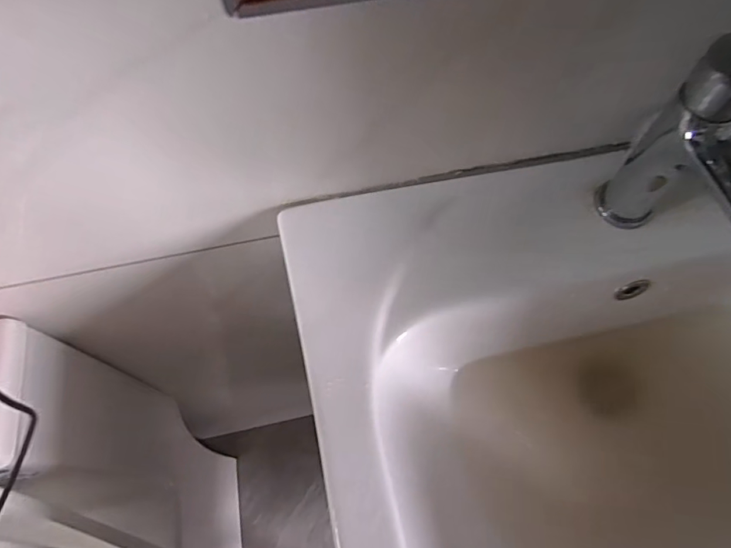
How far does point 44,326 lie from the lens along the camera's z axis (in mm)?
497

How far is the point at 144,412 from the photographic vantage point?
705mm

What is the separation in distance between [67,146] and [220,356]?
90.6 centimetres

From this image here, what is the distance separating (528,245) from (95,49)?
33.6cm

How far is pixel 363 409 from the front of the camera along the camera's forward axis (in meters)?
0.33

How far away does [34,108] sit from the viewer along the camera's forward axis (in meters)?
0.29

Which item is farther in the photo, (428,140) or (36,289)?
(36,289)

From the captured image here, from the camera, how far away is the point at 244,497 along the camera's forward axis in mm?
1052

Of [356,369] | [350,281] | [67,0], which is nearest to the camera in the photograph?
[67,0]

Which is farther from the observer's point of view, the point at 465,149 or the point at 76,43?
the point at 465,149

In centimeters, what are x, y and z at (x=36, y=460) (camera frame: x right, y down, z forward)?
(-33.2, 19.1, 46.9)

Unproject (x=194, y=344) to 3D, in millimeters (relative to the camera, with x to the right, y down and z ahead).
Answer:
(-425, 181, 1166)

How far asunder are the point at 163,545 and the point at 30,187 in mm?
554

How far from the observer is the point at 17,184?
1.151ft

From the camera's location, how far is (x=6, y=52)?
26.4 cm

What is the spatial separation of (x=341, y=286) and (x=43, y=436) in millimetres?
364

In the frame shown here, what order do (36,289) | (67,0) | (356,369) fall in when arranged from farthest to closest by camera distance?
(36,289)
(356,369)
(67,0)

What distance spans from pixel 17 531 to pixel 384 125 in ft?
1.62

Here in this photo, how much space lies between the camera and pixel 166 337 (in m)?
1.15

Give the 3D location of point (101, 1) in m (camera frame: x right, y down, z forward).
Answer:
(-0.129, -0.133, 0.248)

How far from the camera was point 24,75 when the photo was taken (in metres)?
0.28

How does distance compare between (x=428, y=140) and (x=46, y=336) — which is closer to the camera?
(x=428, y=140)

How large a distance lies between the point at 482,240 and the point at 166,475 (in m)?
0.60
